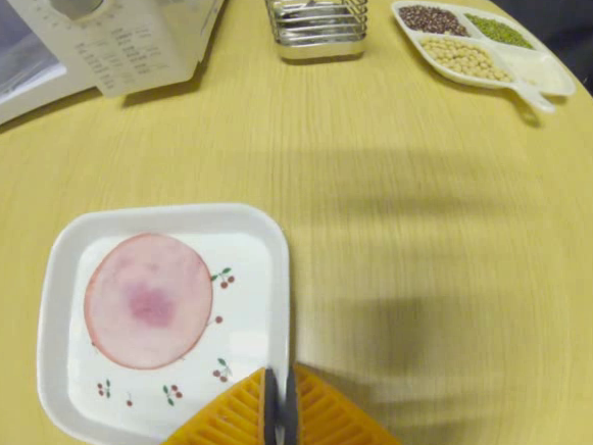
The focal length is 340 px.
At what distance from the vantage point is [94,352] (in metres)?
0.146

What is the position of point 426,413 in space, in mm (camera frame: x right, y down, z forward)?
(67, 104, 125)

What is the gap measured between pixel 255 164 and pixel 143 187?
77 millimetres

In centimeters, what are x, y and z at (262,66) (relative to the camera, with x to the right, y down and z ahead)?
(-2.5, -14.5, 23.9)

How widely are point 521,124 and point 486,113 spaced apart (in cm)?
3.1

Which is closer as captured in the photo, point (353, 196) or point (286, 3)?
point (353, 196)

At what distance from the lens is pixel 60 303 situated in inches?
6.05

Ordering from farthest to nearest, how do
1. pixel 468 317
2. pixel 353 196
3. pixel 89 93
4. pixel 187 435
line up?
pixel 89 93 → pixel 353 196 → pixel 468 317 → pixel 187 435

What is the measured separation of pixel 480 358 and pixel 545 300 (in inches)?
2.24

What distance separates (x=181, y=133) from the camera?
0.705 feet

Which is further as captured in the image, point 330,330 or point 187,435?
point 330,330

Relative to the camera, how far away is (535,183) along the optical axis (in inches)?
6.76

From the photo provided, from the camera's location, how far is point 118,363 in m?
0.142

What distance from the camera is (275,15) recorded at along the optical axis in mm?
227

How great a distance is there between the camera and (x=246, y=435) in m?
0.085

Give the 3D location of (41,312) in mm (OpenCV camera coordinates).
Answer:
(-150, 58, 142)

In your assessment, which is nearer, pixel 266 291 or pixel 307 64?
pixel 266 291

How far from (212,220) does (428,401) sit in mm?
153

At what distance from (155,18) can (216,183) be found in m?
0.137

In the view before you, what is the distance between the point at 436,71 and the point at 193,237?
231 millimetres

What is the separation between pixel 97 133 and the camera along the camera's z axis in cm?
22.8

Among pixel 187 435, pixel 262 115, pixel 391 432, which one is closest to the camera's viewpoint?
pixel 187 435

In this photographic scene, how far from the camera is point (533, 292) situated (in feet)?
0.472
